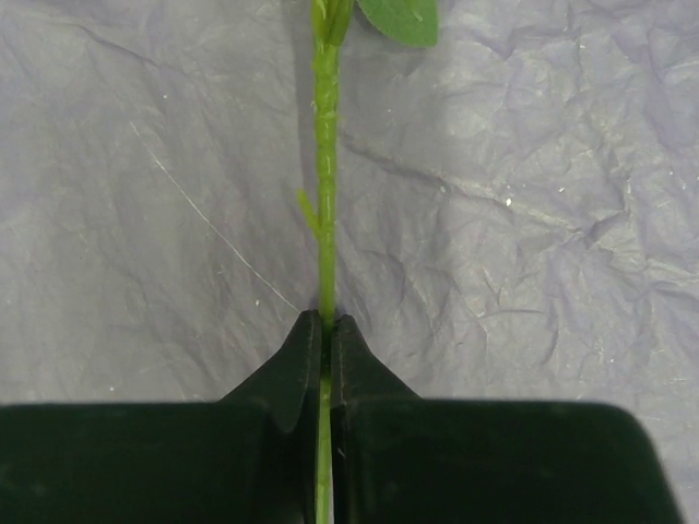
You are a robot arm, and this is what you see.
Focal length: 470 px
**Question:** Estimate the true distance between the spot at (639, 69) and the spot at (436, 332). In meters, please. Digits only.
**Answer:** 0.097

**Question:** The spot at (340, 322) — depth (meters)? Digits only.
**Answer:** 0.134

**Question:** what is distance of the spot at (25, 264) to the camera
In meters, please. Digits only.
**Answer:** 0.139

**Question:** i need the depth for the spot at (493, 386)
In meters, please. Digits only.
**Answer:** 0.152

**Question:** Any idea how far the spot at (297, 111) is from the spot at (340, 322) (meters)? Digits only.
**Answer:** 0.062

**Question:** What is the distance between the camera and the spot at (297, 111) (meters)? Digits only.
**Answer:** 0.136

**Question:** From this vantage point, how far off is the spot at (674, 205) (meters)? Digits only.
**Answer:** 0.143

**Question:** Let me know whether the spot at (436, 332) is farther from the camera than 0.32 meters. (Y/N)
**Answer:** N.

